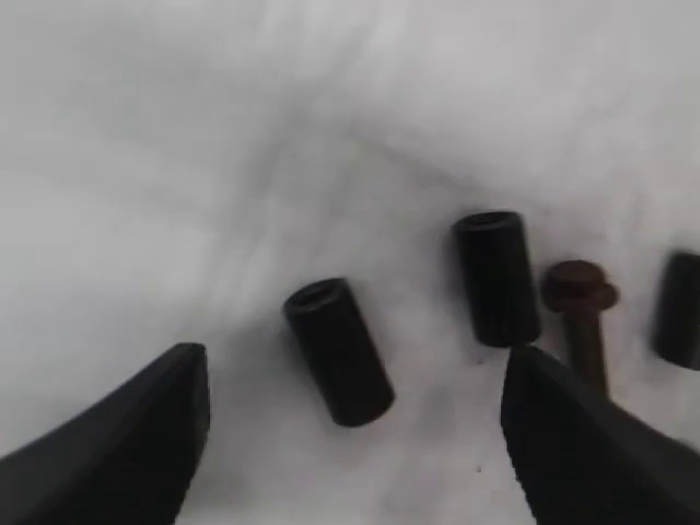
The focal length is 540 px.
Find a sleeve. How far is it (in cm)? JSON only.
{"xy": [337, 350], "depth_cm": 12.9}
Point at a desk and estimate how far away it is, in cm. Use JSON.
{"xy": [165, 131], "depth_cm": 12.7}
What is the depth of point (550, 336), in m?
0.163
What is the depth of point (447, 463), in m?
0.162
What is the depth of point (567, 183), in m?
0.158
